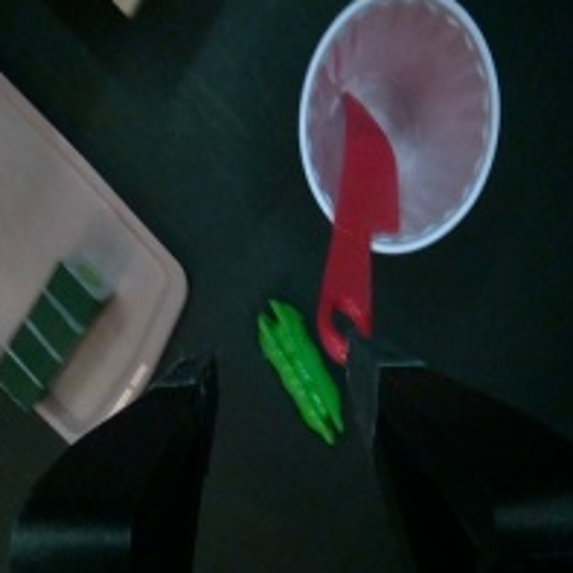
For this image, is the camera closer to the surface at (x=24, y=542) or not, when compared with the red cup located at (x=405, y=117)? yes
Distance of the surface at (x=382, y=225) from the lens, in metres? about 0.262 m
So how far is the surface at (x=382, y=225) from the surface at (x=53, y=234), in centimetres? about 26.3 cm
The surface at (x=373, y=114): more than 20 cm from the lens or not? yes
